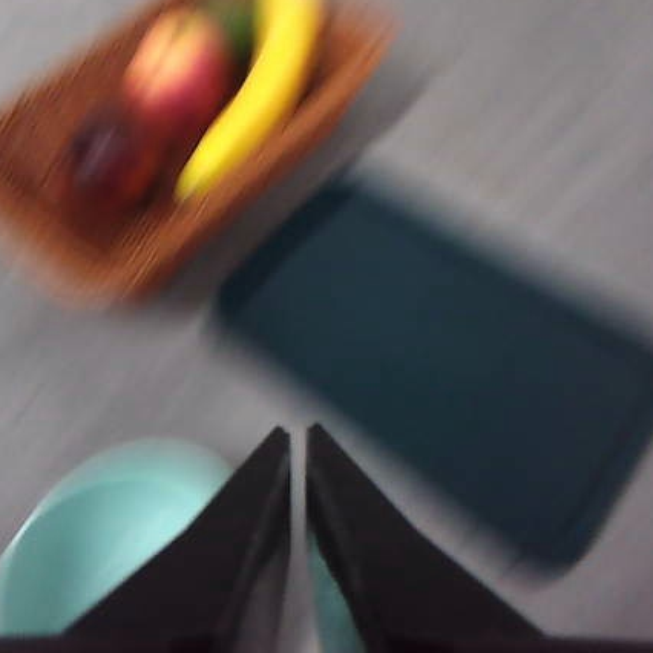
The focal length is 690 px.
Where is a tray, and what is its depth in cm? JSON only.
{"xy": [451, 362], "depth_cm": 42.6}
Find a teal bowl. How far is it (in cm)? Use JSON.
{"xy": [100, 546], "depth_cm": 36.1}
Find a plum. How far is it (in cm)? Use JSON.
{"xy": [109, 154], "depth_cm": 47.1}
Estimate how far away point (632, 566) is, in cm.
35.2
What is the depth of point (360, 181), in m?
0.524
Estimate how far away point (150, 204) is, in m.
0.519
